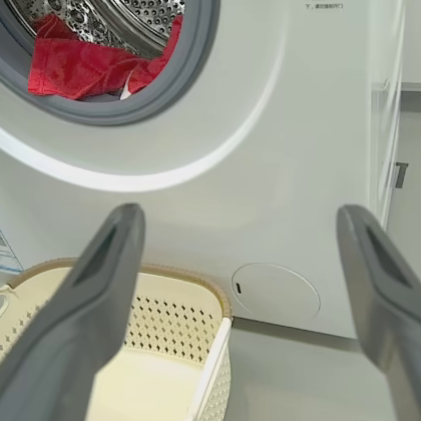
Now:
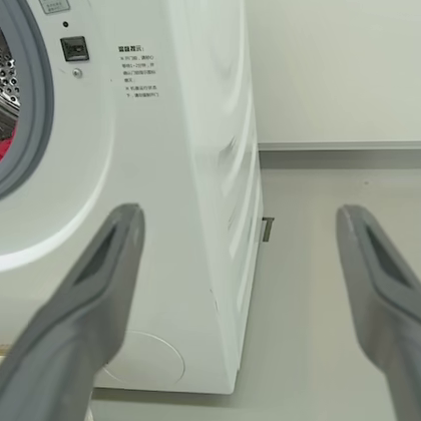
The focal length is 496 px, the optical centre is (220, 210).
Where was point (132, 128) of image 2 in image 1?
[305, 44]
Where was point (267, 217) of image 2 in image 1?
[400, 162]
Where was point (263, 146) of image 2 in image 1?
[406, 86]
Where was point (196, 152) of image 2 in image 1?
[371, 75]
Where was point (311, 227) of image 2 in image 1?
out of view
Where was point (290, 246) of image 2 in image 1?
out of view
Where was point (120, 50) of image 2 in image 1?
out of view
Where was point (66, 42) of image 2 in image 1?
out of view
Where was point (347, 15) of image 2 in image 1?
out of view
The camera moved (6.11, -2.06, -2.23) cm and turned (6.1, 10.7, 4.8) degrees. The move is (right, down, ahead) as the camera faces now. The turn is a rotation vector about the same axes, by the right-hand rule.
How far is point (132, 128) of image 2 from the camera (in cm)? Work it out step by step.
In image 1: (305, 44)
Lens distortion: small
Without the rotation = (305, 44) rotated by (-6.1, -10.7, -4.8) degrees = (199, 100)
Shift in x = 199 − 132 = 67 px
Pixels from centre = 199 − 220 = -21 px
Depth = (focal length × move right − pixels from centre × move ahead) ÷ shift = (496 × 6.11 − (-21) × (-2.23)) ÷ 67 = (3030.56 − 46.83) ÷ 67 = 2983.73 ÷ 67 = 44.5 cm
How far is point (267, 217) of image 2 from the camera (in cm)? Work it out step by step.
In image 1: (400, 162)
Lens distortion: small
Without the rotation = (400, 162) rotated by (-6.1, -10.7, -4.8) degrees = (298, 206)
Shift in x = 298 − 267 = 31 px
Pixels from centre = 298 − 220 = 78 px
Depth = (focal length × move right − pixels from centre × move ahead) ÷ shift = (496 × 6.11 − 78 × (-2.23)) ÷ 31 = (3030.56 − (-173.94)) ÷ 31 = 3204.5 ÷ 31 = 103.4 cm
